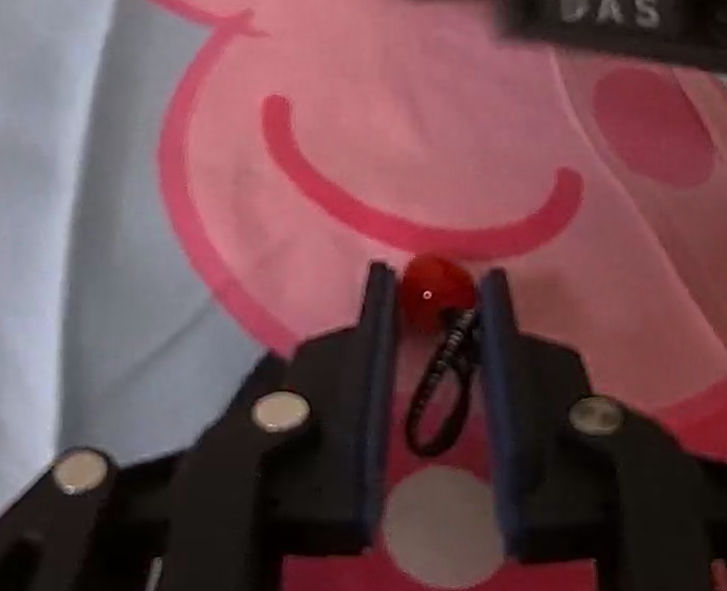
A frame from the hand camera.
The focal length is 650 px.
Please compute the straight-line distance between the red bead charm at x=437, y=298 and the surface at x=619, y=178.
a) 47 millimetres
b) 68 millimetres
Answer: b)
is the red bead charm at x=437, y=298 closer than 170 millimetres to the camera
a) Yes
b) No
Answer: a)
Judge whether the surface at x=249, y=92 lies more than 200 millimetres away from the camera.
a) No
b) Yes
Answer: a)
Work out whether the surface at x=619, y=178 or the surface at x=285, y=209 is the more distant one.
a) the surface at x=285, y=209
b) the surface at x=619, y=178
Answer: b)
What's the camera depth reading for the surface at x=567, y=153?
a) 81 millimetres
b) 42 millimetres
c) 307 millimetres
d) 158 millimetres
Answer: d)
